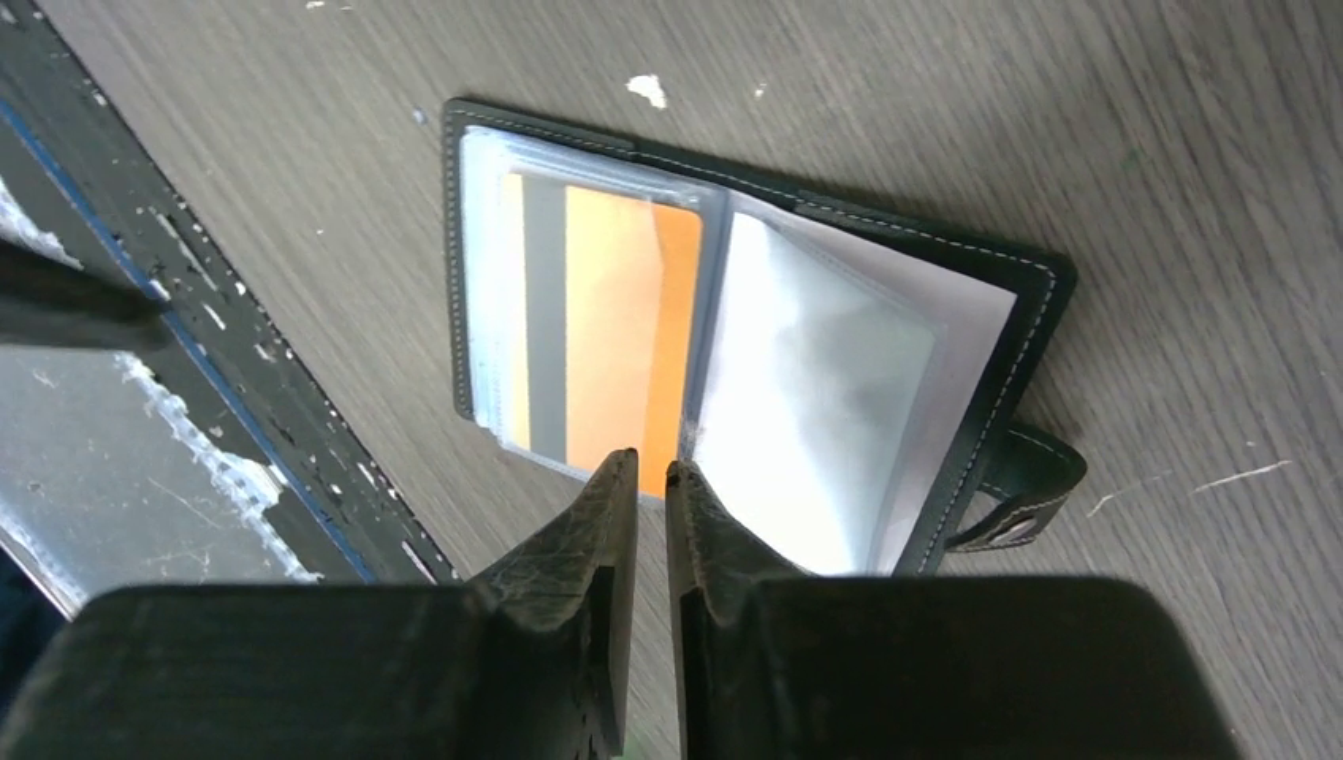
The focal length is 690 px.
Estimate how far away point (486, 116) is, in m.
0.178
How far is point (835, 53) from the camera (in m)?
0.139
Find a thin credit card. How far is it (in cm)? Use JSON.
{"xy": [599, 341], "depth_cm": 18.1}
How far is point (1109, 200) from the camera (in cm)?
13.0
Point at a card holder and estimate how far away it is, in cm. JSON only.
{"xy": [786, 336], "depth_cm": 15.8}
